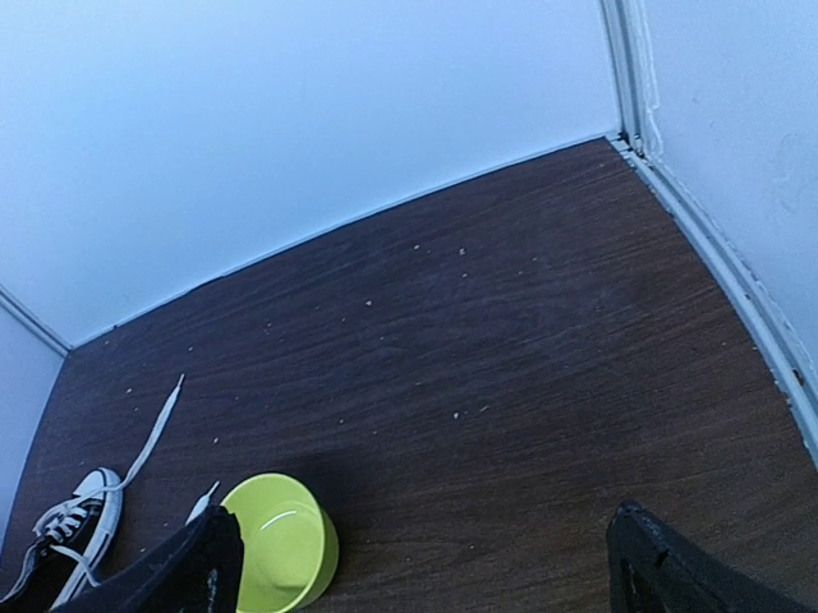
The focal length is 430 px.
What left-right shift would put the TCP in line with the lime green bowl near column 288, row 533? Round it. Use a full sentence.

To line the gripper up with the lime green bowl near column 288, row 533, it needs to move 10 centimetres left.

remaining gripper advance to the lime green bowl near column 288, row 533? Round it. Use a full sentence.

The approach-axis offset between the TCP and the lime green bowl near column 288, row 533 is 14 centimetres.

